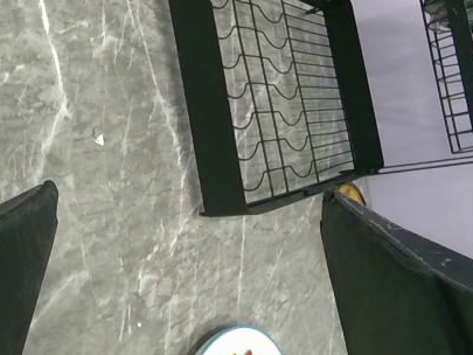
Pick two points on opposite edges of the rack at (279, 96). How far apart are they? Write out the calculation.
Real size ≈ 29.7 cm
Edges: (183, 78), (466, 15)
Apparent size = sqrt((466 - 183)^2 + (78 - 15)^2) = 290 px
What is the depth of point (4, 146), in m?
0.323
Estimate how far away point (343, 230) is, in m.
0.125
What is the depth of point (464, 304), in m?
0.067
